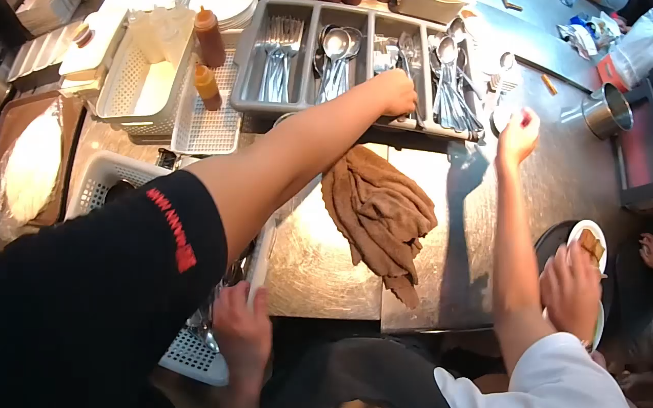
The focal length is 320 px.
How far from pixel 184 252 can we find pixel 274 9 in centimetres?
60.5

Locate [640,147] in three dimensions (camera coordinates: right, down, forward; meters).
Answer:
(1.007, -0.208, 0.625)

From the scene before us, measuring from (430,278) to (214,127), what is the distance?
53.7cm

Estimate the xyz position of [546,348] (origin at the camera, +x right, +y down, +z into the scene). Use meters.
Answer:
(0.232, 0.156, 0.251)

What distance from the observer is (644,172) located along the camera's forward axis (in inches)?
24.07

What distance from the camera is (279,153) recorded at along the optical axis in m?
0.30

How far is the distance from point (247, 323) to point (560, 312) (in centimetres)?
44.3

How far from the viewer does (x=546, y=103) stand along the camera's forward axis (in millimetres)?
770

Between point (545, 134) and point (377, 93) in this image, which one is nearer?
point (377, 93)

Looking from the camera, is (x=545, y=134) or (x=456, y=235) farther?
(x=545, y=134)

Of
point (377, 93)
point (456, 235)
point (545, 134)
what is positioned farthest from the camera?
point (545, 134)

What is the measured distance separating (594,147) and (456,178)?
0.60 metres

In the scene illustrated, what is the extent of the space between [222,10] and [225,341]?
63.7 centimetres

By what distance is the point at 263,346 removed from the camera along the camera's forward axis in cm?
38.9

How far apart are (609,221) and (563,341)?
0.77m

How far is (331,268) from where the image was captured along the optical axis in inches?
22.97

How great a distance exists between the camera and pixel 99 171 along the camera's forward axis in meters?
0.48

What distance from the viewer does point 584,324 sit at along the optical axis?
0.32m

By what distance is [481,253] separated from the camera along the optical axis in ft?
2.04

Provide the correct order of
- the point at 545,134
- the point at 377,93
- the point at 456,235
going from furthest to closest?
1. the point at 545,134
2. the point at 456,235
3. the point at 377,93

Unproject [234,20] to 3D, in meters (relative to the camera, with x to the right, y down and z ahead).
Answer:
(-0.221, -0.410, 0.605)

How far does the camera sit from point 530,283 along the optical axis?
1.252 ft
